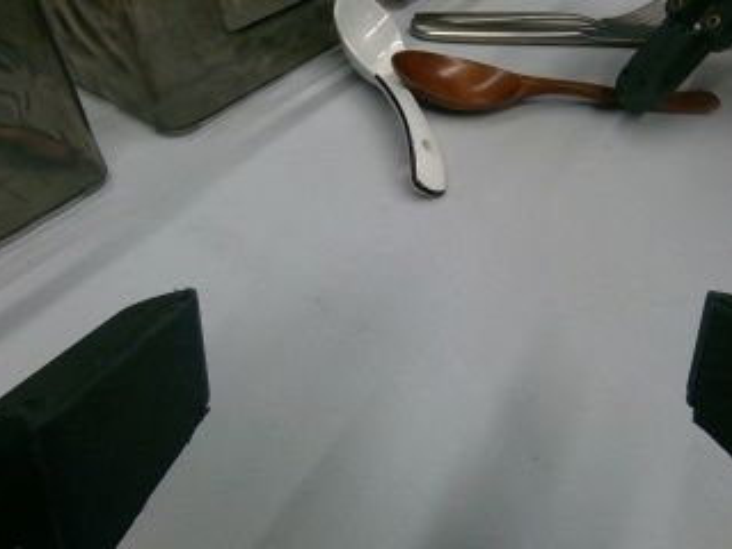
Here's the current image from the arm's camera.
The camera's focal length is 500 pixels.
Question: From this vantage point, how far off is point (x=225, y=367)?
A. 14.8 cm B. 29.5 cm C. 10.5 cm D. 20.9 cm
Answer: A.

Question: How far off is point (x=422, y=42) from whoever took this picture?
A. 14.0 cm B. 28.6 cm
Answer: B.

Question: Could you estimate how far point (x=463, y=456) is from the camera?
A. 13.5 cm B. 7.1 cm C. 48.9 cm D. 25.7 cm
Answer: A.

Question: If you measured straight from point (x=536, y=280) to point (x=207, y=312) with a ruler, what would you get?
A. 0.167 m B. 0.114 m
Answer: B.

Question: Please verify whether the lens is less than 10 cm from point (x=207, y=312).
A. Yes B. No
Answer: B.

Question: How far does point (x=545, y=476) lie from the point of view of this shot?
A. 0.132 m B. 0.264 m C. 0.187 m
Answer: A.

